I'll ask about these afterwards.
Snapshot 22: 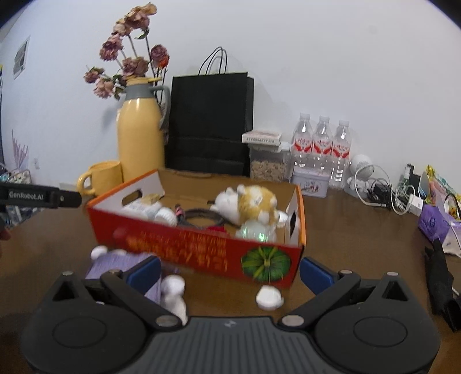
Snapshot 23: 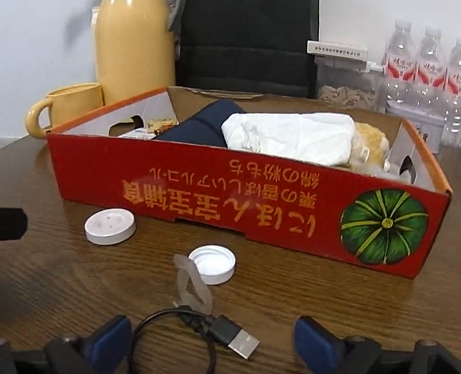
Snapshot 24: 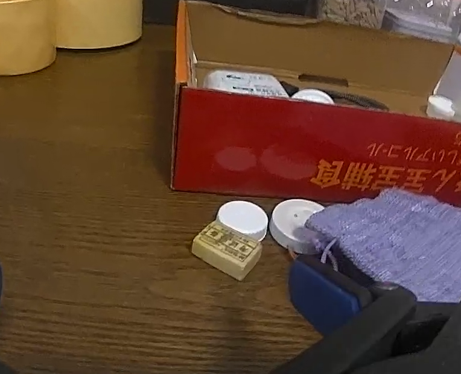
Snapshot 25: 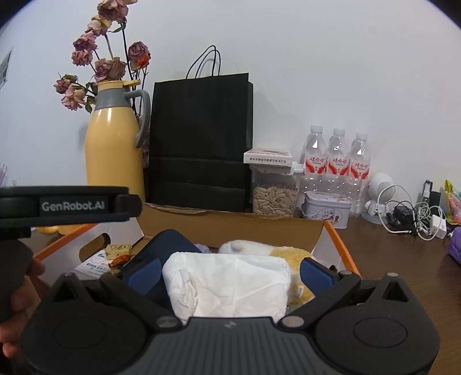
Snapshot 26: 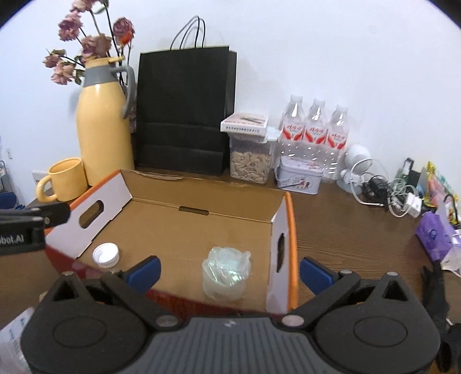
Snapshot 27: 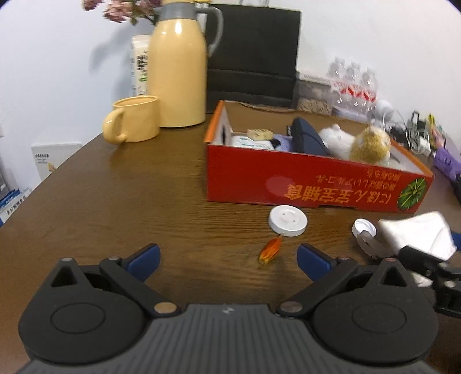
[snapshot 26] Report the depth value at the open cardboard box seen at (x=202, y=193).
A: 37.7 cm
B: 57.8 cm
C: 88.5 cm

A

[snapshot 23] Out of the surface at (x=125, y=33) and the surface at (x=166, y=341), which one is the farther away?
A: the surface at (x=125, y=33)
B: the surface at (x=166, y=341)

A

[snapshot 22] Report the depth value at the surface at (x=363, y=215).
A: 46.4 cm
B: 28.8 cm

A

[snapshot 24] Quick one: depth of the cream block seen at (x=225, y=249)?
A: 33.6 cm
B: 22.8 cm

B

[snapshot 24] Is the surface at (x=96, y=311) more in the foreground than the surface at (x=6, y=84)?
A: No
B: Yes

B

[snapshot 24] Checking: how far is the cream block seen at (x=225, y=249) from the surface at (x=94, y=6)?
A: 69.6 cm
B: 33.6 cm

B

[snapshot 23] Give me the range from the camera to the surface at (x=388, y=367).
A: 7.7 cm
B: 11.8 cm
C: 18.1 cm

A

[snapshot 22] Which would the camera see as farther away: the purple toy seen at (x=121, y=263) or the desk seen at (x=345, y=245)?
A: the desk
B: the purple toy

A

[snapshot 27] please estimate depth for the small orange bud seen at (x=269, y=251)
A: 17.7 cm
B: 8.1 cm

A

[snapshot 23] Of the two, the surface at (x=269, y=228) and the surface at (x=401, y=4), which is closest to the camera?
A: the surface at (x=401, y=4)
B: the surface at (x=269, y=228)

B

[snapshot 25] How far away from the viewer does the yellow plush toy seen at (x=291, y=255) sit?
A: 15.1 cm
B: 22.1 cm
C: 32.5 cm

B

